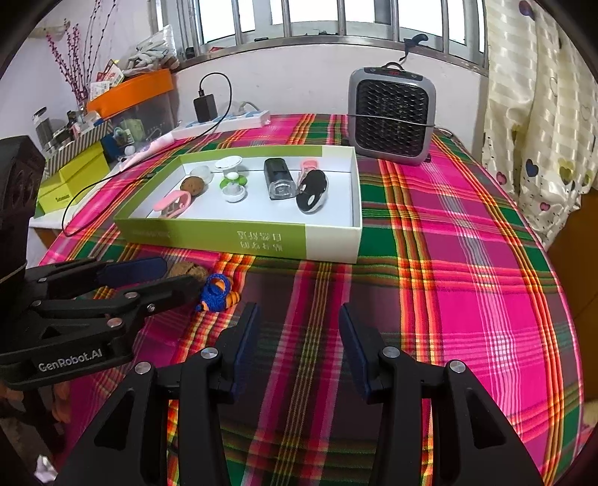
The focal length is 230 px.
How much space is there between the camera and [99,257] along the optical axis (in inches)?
7.83

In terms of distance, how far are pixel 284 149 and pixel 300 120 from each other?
270 millimetres

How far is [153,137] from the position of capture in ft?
1.675

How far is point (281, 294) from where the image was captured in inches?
6.13

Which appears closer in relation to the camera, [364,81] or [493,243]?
[493,243]

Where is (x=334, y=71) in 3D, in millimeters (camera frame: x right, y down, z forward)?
(95, -453, 448)

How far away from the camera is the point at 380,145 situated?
266 millimetres

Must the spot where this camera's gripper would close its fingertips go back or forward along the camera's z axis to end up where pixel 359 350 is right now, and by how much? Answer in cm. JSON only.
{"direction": "back", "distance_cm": 4.9}

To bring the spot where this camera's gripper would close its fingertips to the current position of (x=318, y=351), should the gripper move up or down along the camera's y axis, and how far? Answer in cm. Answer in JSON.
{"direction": "down", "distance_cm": 2.3}

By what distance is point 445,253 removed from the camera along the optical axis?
0.168m

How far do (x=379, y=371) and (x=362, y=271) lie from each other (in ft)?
0.322

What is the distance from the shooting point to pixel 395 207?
0.214m

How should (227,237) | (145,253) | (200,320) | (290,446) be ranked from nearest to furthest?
(290,446) < (200,320) < (227,237) < (145,253)

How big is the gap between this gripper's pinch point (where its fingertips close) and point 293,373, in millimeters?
35

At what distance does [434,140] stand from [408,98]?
227mm

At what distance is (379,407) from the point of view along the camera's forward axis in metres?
0.099

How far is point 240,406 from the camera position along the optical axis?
0.104m

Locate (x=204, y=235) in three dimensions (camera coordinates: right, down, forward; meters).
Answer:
(-0.072, -0.012, 0.169)

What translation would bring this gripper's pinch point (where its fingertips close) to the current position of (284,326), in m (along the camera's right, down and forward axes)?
(-0.009, 0.011, 0.010)

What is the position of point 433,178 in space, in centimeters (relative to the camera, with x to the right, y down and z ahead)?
(17.9, -9.5, 25.5)

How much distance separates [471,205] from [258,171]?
0.885ft

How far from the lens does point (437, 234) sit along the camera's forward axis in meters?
0.184

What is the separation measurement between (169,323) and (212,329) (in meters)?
0.037

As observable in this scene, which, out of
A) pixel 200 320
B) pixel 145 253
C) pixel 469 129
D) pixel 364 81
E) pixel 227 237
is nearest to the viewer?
pixel 200 320

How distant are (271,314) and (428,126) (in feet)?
0.918

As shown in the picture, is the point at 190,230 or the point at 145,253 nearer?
the point at 190,230

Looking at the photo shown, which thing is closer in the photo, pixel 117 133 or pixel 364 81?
pixel 364 81
